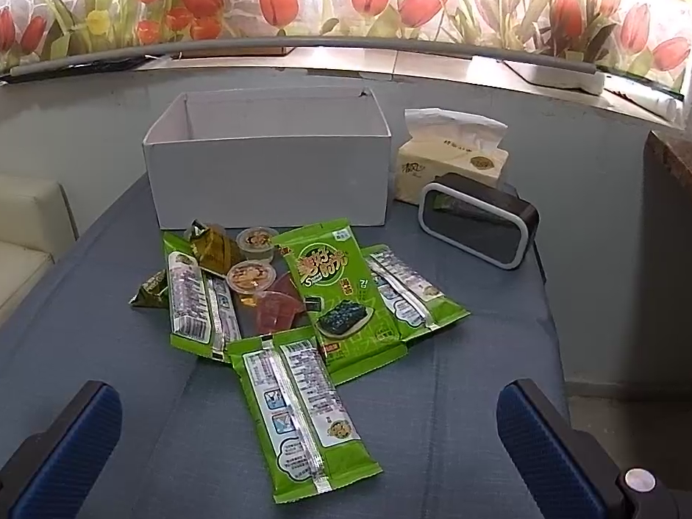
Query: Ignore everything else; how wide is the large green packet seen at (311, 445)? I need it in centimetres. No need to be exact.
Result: 7 cm
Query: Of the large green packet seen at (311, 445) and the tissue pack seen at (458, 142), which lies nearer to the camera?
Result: the large green packet
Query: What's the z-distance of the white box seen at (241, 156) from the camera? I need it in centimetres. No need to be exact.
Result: 50 cm
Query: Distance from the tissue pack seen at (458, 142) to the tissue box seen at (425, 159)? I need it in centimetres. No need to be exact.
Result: 5 cm
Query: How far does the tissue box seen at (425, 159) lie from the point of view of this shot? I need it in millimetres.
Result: 546 mm
